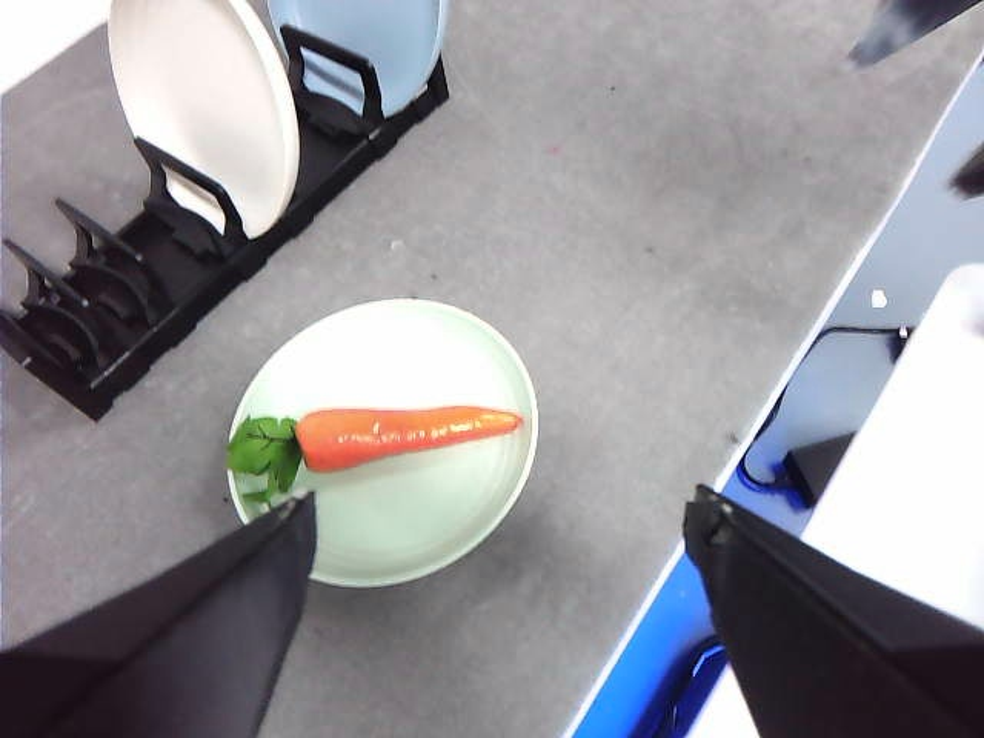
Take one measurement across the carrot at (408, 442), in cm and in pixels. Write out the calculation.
True size ≈ 17.8 cm
Endpoints: (226, 464), (510, 431)
Apparent size = sqrt((510 - 226)^2 + (464 - 431)^2) = 286 px
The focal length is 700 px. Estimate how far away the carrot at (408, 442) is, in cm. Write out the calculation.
Distance from the camera = focal length * true size / apparent size = 700 * 17.8 / 286 = 43.6 cm
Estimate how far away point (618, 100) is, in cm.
61.2
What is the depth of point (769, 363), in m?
0.470
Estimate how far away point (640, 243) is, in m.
0.532
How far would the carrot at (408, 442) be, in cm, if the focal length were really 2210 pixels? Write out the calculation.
Distance from the camera = focal length * true size / apparent size = 2210 * 17.8 / 286 = 137.5 cm
